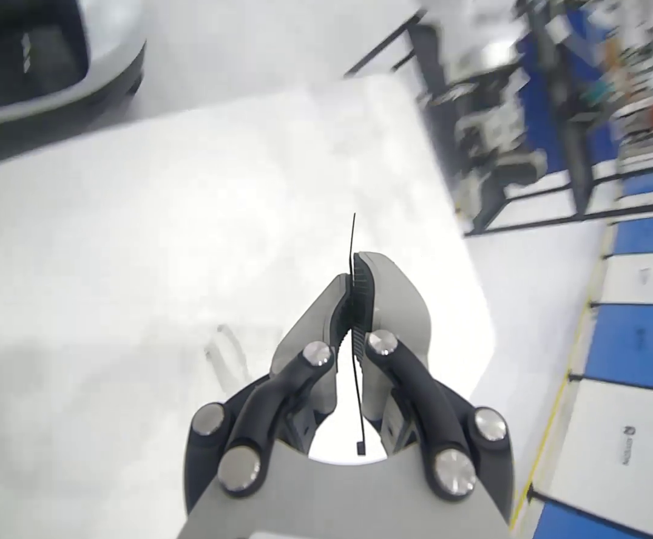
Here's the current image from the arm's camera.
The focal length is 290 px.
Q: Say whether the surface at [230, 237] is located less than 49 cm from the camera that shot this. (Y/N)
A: Y
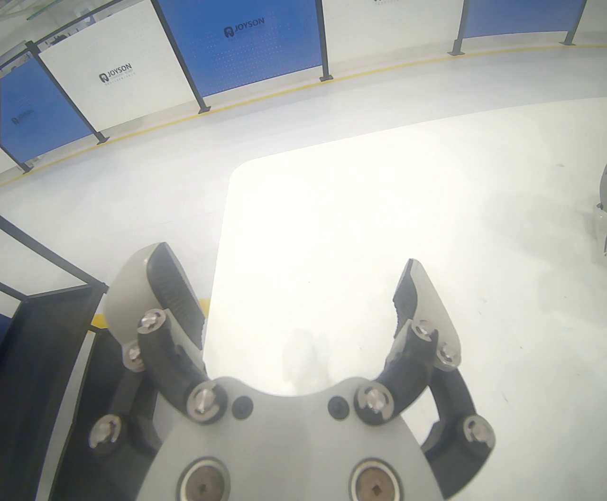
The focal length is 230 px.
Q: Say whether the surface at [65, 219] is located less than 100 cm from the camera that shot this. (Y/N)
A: N
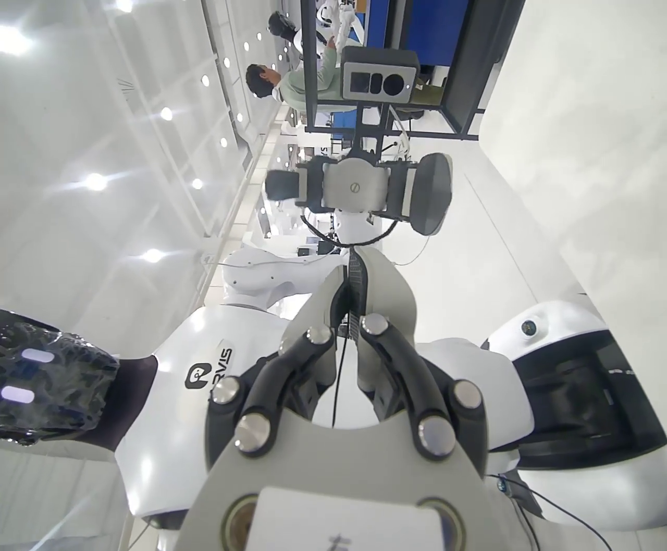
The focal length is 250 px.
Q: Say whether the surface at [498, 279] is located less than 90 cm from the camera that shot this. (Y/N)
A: N
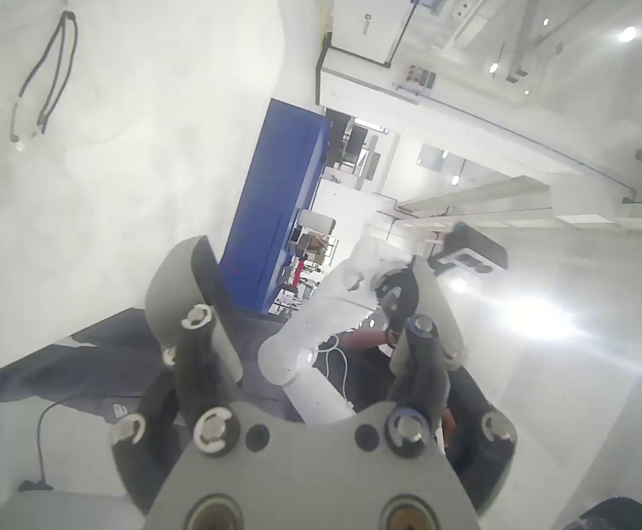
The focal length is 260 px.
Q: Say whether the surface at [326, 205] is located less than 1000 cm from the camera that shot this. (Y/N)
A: Y
